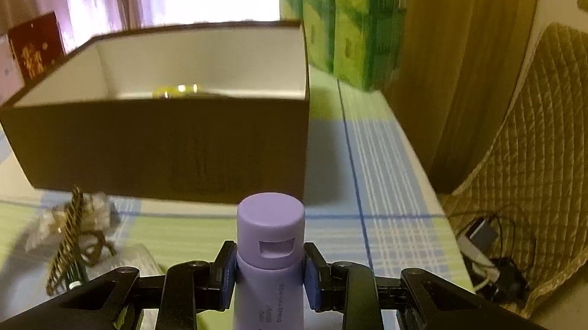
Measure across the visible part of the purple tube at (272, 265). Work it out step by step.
Real span ≈ 2.4 cm
Endpoints: (237, 265), (302, 266)
Apparent span = sqrt((302 - 237)^2 + (266 - 265)^2) = 65 px
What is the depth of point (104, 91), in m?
0.503
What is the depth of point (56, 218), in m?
0.248
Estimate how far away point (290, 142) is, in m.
0.266
